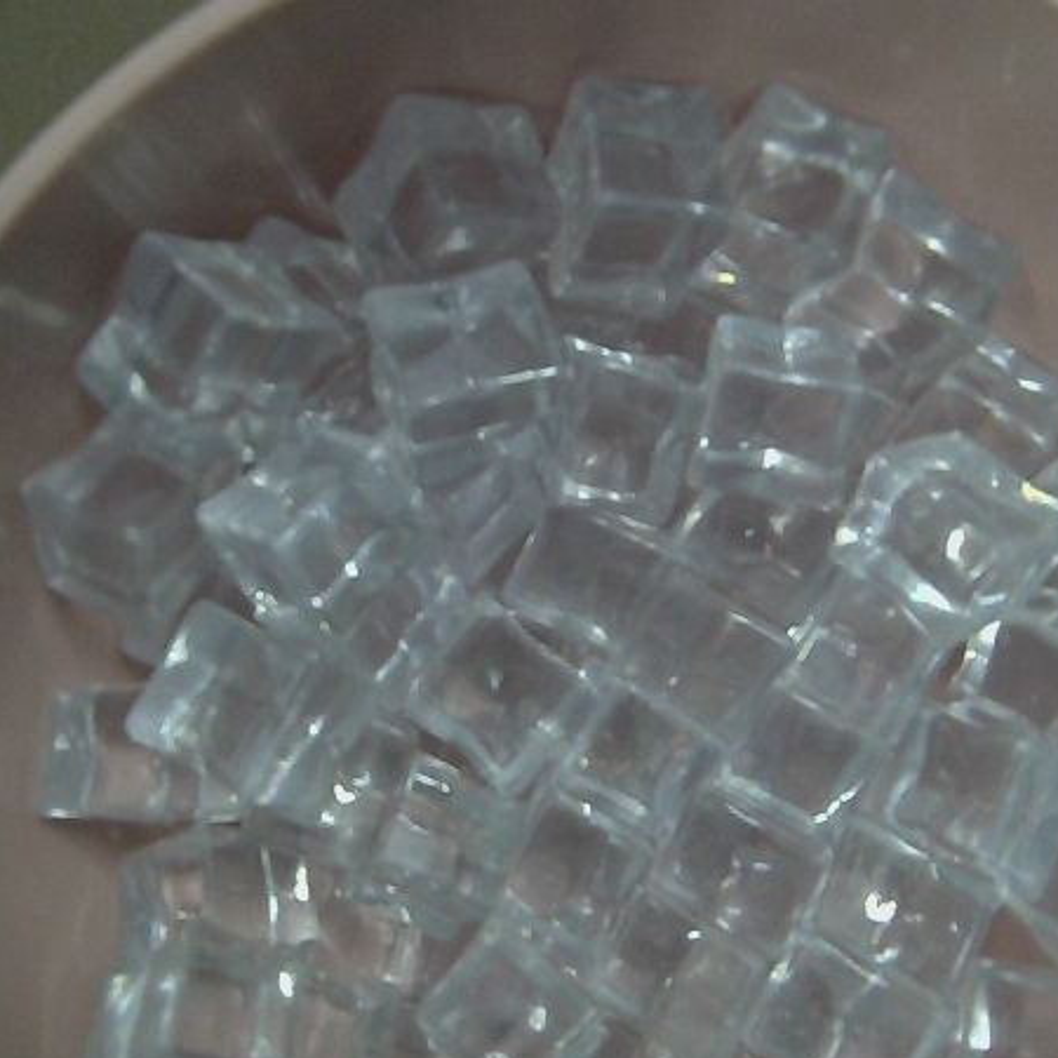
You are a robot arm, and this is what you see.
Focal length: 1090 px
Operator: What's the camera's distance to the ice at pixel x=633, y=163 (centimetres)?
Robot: 15.4
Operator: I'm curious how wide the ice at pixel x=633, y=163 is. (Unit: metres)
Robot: 0.023
